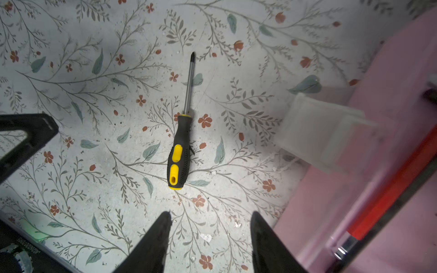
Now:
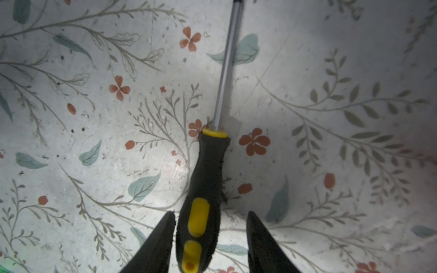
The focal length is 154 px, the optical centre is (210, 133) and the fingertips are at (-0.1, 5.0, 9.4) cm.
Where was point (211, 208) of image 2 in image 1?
[183, 149]
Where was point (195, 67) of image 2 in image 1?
[176, 88]
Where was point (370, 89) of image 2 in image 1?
[250, 92]
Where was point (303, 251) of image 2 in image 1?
[235, 178]
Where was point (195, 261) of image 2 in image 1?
[176, 175]
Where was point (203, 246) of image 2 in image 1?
[179, 167]
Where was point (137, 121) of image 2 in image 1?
[148, 116]
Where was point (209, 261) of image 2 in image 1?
[183, 179]
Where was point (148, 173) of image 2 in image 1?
[154, 143]
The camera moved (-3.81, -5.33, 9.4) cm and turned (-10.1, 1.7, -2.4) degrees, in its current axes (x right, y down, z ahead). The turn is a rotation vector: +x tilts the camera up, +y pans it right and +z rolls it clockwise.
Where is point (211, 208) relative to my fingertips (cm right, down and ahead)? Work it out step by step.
Same point in image 1: (183, 149)
Lens distortion: small
Corrected for the turn = (183, 149) rotated by (10.1, -1.7, 2.4) degrees = (178, 121)
Parallax in y = 121 - 208 = -87 px
Pixels from centre = 121 - 133 = -12 px
Depth = (focal length · move down - pixels from centre · move ahead) / parallax = (154 · (-5.33) - (-12) · 9.4) / (-87) = (-820.82 - (-112.8)) / (-87) = -708.02 / (-87) = 8.1 cm
Right of the camera ≈ 0.0 cm
Down from the camera ≈ 3.7 cm
Offset = (right, down, depth) - fingertips = (0.0, 3.7, 8.1) - (-0.1, 5.0, 9.4) = (0.1, -1.3, -1.3) cm
Is that point where the fingertips would close? maybe
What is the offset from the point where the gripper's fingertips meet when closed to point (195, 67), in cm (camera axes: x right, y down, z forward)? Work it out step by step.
Same point in image 1: (176, 88)
Lens distortion: small
Corrected for the turn = (176, 88) rotated by (10.1, -1.7, 2.4) degrees = (171, 54)
Parallax in x = 171 - 195 = -24 px
Pixels from centre = 171 - 210 = -39 px
Depth = (focal length · move right - pixels from centre · move ahead) / parallax = (154 · (-3.81) - (-39) · 9.4) / (-24) = (-586.74 - (-366.6)) / (-24) = -220.14 / (-24) = 9.2 cm
Right of the camera ≈ -0.9 cm
Down from the camera ≈ -3.7 cm
Offset = (right, down, depth) - fingertips = (-0.9, -3.7, 9.2) - (-0.1, 5.0, 9.4) = (-0.8, -8.7, -0.2) cm
Is that point where the fingertips would close? no
